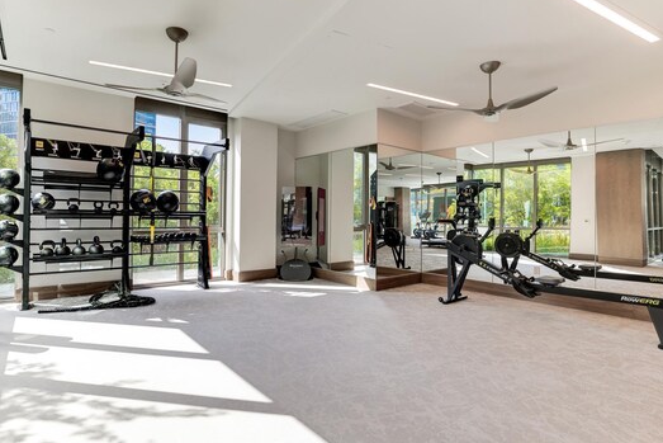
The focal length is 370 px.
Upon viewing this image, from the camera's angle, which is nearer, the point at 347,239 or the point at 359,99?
the point at 359,99

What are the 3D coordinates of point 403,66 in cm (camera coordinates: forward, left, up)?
(505, -97, 211)

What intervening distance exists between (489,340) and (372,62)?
3707 mm

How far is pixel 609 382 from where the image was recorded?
321cm

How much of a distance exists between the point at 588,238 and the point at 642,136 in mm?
1619

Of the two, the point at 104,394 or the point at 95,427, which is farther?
the point at 104,394

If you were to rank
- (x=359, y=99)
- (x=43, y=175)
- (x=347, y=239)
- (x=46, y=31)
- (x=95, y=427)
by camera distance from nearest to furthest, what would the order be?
1. (x=95, y=427)
2. (x=46, y=31)
3. (x=43, y=175)
4. (x=359, y=99)
5. (x=347, y=239)

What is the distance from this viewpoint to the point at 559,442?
2375 mm

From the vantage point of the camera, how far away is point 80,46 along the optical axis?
441 centimetres

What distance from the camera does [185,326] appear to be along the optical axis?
4349mm

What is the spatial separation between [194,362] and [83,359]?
42.0 inches

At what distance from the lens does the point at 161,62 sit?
490 cm

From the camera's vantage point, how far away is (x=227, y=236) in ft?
25.1

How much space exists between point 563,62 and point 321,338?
15.4 feet

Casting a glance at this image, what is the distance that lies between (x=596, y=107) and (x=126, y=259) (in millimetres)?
7510

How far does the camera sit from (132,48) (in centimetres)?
450

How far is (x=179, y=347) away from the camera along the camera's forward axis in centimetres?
368

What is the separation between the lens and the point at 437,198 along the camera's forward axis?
762 cm

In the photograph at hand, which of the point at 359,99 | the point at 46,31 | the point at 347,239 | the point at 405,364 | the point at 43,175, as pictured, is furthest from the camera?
the point at 347,239

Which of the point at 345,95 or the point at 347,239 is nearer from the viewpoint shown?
the point at 345,95

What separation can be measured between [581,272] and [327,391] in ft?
14.6

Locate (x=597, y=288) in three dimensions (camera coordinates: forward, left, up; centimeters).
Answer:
(576, -392, -99)

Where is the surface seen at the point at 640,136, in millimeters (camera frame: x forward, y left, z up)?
(5678, -4482, 1244)
